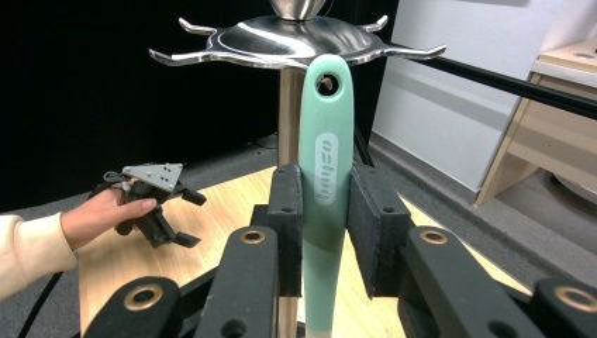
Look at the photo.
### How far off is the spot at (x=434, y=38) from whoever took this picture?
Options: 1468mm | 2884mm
1468mm

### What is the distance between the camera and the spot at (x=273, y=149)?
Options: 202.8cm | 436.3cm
202.8cm

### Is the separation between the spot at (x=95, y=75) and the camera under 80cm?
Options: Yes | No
No

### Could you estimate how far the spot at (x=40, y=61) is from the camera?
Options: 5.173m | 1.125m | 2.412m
1.125m

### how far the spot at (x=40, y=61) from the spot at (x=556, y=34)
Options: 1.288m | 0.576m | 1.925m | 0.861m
1.925m

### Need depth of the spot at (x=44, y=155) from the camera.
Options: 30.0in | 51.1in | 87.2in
51.1in

